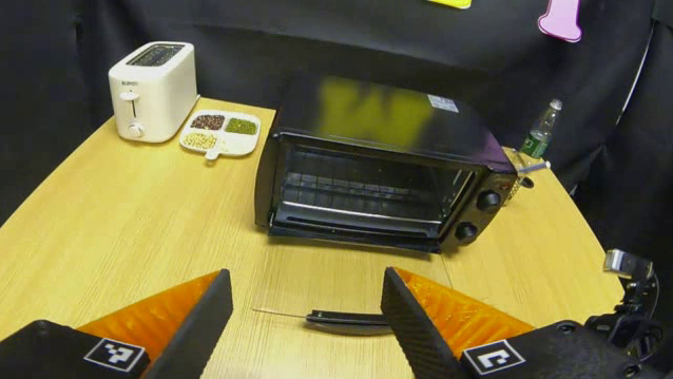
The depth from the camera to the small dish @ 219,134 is 59.8 centimeters.
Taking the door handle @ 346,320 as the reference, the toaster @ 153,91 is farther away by 12.1 centimeters.
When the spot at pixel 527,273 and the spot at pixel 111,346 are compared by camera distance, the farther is the spot at pixel 527,273.
